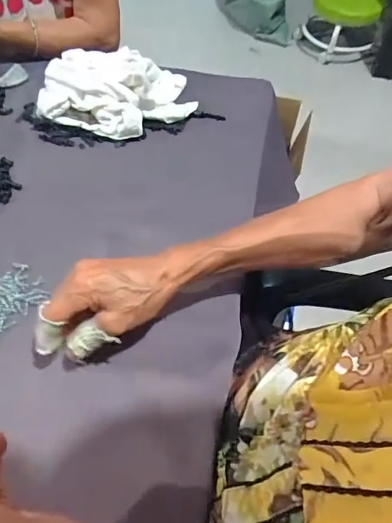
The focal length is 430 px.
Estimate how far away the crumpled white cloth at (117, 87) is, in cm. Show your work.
Endpoints: (46, 67), (193, 112)
True size ~ 21.3 cm
Size in the image = sqrt((193 - 46)**2 + (112 - 67)**2) = 154 px
Depth = focal length * true size / size in the image = 430 * 21.3 / 154 = 59.5 cm
